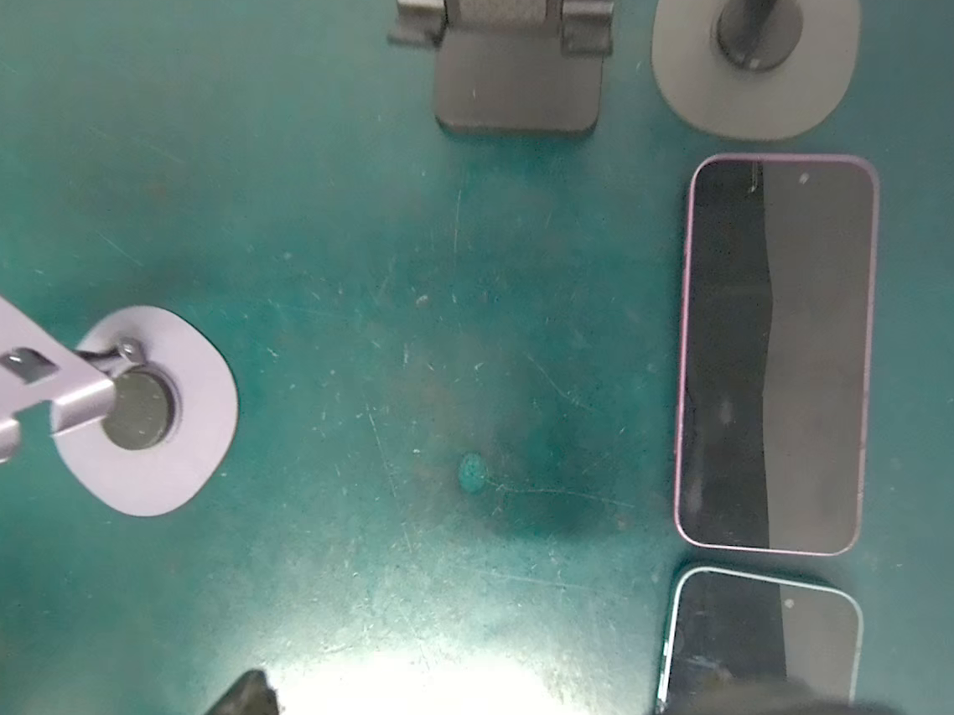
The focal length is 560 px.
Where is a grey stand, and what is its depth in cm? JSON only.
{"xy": [514, 21], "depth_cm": 18.2}
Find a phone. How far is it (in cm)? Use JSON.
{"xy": [782, 220], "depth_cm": 23.4}
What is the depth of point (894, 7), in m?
0.233
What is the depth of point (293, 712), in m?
0.248
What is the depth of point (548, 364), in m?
0.242
